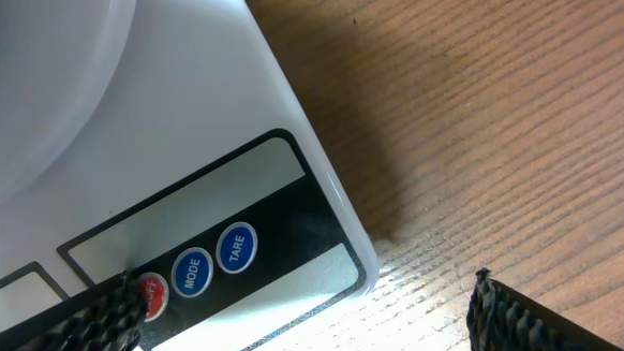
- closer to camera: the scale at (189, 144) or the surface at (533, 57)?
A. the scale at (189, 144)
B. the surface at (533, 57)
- A.
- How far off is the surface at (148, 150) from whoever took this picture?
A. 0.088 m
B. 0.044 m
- A.
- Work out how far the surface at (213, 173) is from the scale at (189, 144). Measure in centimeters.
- 1.0 cm
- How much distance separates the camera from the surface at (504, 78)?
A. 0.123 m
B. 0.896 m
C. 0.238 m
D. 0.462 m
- A.
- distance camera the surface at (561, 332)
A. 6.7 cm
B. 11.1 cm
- A.
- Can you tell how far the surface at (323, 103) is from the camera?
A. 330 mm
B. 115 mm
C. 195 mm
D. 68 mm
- B.
